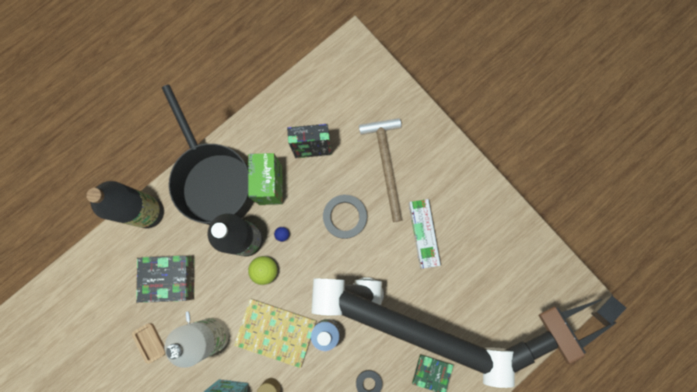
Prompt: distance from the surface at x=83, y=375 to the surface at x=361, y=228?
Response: 2.6 ft.

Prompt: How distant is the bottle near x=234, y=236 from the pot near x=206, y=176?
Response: 1.1 ft.

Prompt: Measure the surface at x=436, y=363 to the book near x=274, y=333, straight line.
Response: 1.4 ft.

